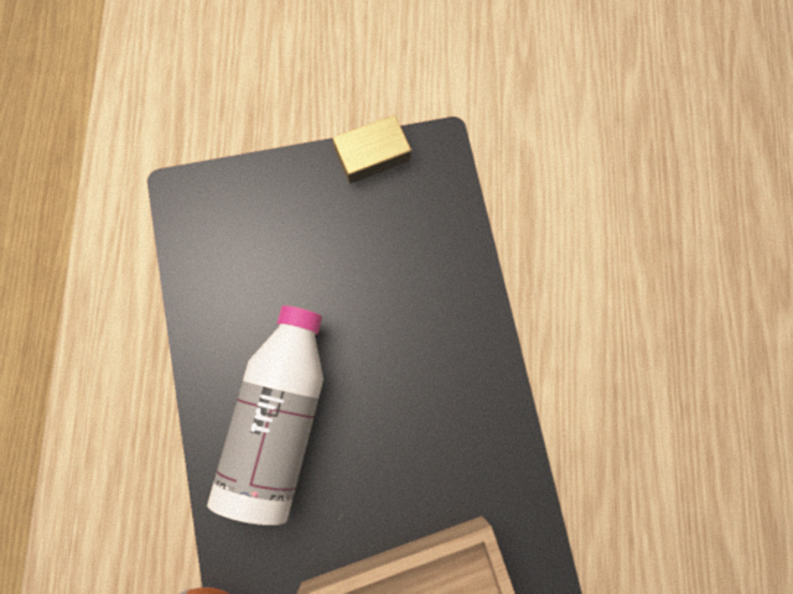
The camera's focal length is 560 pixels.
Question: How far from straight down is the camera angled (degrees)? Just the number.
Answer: 11

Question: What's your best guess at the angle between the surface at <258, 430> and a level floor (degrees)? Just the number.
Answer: 6

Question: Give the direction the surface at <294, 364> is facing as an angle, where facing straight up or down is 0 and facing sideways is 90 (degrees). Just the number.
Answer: 32

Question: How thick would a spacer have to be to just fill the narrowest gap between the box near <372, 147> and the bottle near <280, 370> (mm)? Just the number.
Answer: 113

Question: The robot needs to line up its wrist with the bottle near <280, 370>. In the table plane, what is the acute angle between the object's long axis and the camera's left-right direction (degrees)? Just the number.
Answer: 77

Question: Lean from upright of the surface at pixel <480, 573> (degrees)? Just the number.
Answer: 90

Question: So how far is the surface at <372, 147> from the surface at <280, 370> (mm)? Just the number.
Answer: 187

